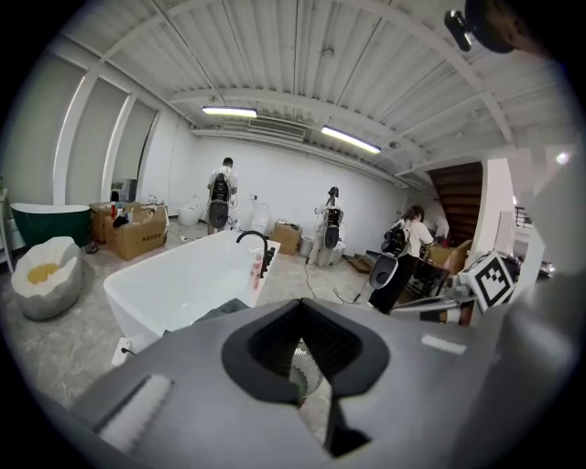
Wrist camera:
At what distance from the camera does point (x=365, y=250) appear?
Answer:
3.74 meters.
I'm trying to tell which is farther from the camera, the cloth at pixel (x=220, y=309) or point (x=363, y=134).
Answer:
Point (x=363, y=134) is the more distant one.
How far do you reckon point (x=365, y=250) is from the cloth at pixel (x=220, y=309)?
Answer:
~4.03 meters
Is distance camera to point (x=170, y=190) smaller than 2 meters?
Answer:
no
